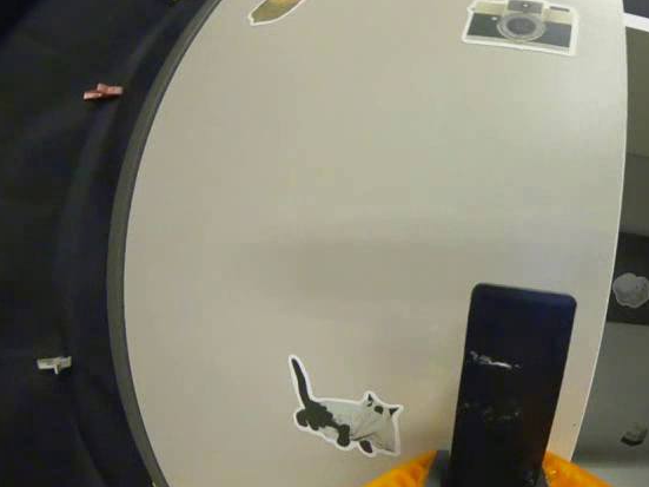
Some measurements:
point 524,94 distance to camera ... 126 millimetres.
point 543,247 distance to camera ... 120 millimetres.
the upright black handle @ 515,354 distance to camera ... 90 millimetres.
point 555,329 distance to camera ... 85 millimetres.
